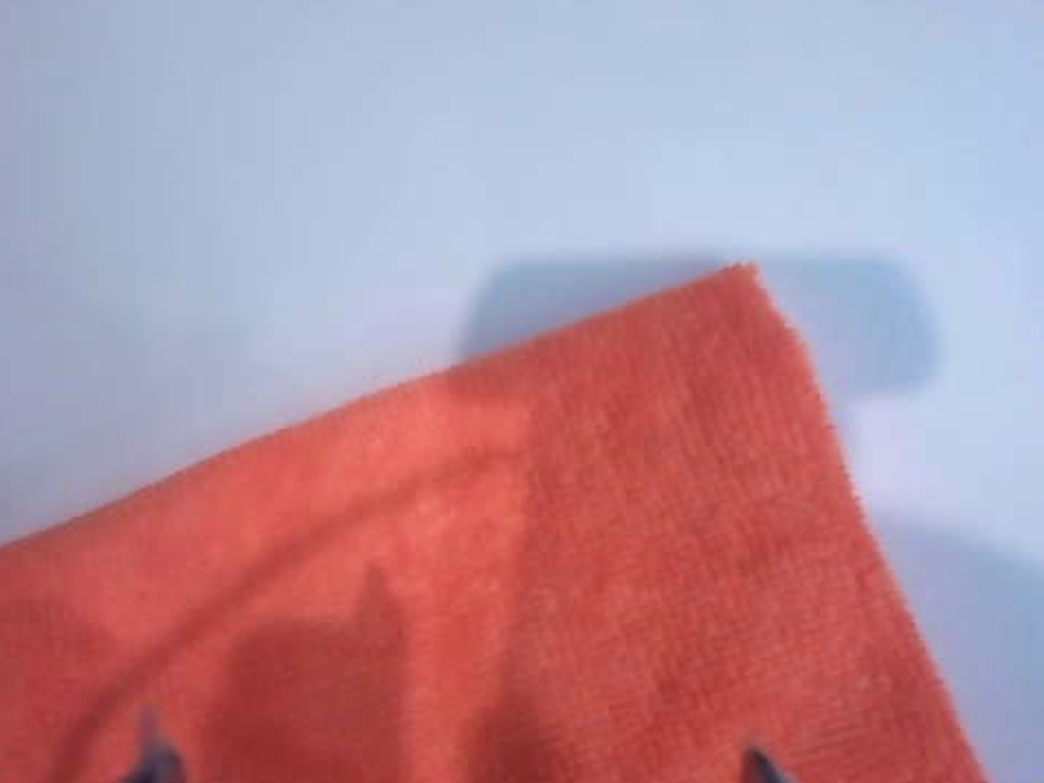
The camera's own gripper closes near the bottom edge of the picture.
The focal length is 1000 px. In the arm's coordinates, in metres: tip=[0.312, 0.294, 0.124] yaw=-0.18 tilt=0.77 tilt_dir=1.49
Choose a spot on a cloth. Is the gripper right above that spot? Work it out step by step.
Cloth: at (495, 577)
Where the gripper would land: (539, 691)
Error right in the image ≈ -0.008 m
Error up in the image ≈ 0.018 m
Image right, in the arm's axes = (cos(yaw), sin(yaw)) = (cos(-0.18), sin(-0.18)) = (0.984, -0.179)
Image up, in the arm's axes = (-sin(yaw), cos(yaw)) = (0.179, 0.984)
Move = error right × image right + error up × image up = -0.008 × (0.984, -0.179) + 0.018 × (0.179, 0.984) = (-0.005, 0.019) m
New position = tip + move = (0.312, 0.294) + (-0.005, 0.019) = (0.307, 0.313) m
Length of the move = √((-0.005)² + 0.019²) = 0.01965 m
Lined up (within 0.02 m)? 0.01965 < 0.02, so yes
